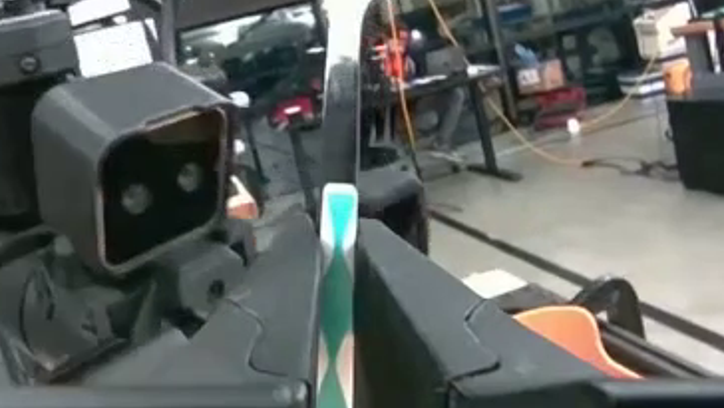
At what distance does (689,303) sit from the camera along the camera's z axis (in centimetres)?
241.4

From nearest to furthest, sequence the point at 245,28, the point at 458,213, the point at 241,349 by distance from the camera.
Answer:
the point at 241,349 < the point at 458,213 < the point at 245,28

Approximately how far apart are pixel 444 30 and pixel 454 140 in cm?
81.3

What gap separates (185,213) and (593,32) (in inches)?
208.82

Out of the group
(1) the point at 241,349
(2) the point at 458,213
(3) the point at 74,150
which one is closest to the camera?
(1) the point at 241,349

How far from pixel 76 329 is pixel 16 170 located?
5.9 cm

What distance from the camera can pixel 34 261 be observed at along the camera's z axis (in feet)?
0.661

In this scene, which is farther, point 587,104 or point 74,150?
point 587,104

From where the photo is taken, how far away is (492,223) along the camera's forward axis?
3710mm

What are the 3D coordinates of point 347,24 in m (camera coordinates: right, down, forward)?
(-0.003, -0.031, 0.111)

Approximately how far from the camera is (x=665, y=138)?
4.473 metres

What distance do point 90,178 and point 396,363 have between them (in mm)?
113

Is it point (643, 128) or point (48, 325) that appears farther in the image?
point (643, 128)

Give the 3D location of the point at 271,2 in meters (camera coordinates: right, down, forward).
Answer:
(-0.630, -1.396, 4.354)

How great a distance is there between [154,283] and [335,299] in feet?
0.327

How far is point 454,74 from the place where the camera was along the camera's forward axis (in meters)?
4.500

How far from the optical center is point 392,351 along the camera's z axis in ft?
0.266

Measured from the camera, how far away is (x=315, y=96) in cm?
417.9

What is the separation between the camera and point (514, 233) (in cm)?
345.9

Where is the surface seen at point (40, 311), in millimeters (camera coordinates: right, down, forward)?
(-101, 34, 197)

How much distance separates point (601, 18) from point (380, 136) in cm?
196.6

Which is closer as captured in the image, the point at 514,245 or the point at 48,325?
the point at 48,325

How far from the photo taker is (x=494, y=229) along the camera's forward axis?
359.2 centimetres
